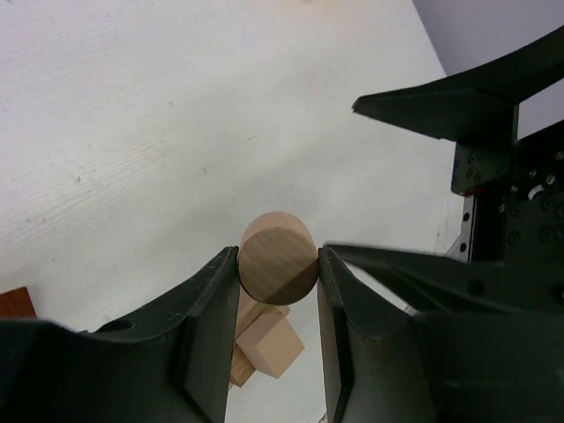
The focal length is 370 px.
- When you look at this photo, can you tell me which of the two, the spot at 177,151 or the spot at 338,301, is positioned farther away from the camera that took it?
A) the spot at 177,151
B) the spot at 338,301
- A)
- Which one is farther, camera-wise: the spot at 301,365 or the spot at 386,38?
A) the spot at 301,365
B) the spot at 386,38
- B)
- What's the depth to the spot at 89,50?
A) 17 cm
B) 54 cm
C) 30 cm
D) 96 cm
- C)
